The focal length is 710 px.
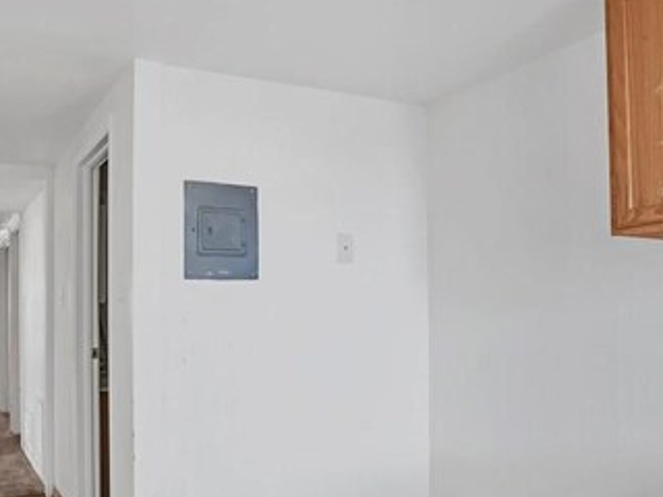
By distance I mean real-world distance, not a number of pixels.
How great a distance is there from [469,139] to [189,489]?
6.46 ft

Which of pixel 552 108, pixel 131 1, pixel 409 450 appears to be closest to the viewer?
pixel 131 1

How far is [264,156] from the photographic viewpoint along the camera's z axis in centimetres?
315

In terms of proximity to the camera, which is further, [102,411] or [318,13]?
[102,411]

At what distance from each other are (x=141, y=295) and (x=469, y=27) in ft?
5.24

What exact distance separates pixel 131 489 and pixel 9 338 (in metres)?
5.72

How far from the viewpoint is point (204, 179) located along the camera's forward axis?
2.99 m

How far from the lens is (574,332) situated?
2.73m

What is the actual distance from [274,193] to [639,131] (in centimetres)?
153

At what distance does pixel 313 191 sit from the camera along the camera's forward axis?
10.7 ft

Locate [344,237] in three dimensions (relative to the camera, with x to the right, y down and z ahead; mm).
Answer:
(58, -49, 3328)

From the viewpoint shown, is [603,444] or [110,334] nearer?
[603,444]

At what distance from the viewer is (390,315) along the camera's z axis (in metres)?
3.42

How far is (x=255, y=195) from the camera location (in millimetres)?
3102

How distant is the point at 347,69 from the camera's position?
3055 millimetres

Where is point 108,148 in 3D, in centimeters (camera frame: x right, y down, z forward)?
(-105, -47, 332)

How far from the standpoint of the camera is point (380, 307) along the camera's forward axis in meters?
3.39

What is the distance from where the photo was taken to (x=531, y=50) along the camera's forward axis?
2873mm

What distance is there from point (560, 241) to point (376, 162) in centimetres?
100

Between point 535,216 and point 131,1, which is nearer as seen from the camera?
point 131,1

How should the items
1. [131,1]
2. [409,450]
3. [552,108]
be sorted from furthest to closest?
[409,450] > [552,108] > [131,1]

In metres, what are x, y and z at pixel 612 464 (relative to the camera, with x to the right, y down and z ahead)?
(1.00, 0.78, 2.56)

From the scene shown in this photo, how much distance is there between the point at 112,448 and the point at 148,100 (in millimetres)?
1544
